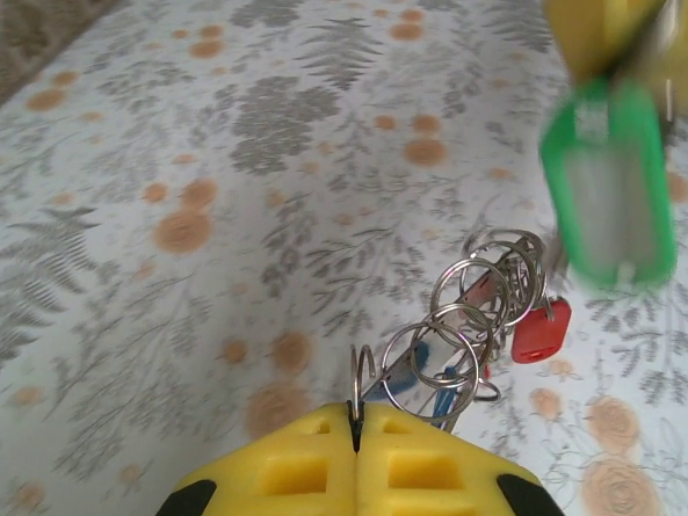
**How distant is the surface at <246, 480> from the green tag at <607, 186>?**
92 mm

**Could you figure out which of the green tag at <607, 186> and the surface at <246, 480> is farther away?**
the green tag at <607, 186>

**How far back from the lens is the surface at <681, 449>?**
251 mm

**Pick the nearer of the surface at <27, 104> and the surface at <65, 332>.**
the surface at <65, 332>

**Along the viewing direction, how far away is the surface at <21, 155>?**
429 mm

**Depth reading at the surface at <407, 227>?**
356 mm

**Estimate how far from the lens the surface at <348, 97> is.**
464 mm

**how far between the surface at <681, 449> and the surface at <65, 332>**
394 mm

